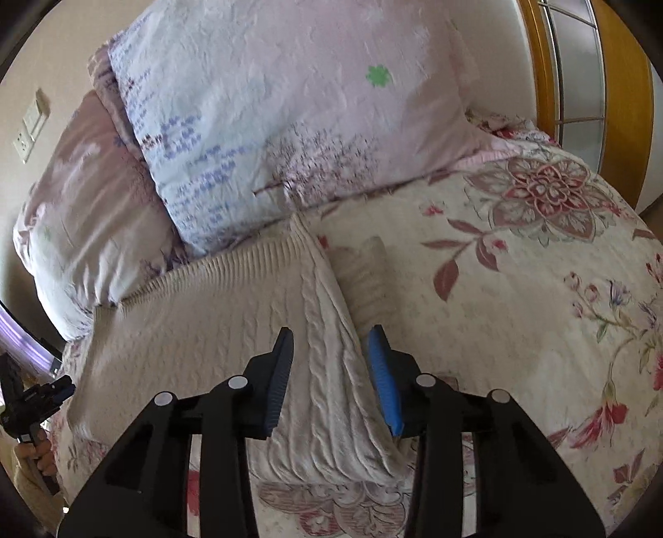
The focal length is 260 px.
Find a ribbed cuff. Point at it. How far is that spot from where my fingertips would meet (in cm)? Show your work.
Where the fingertips would meet: at (332, 339), depth ≈ 12.9 cm
Ribbed cuff: at (365, 265), depth ≈ 19.5 cm
Ahead = object depth − fingertip depth = 19.5 − 12.9 = 6.6 cm
Right of the fingertips ≈ 2.6 cm
Down from the fingertips ≈ -3.9 cm
Distance = √(ahead² + right² + down²) = √(6.6² + 2.6² + (-3.9)²) = 8.1 cm
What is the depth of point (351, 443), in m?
0.119
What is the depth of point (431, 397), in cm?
6.8
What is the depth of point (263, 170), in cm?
24.6
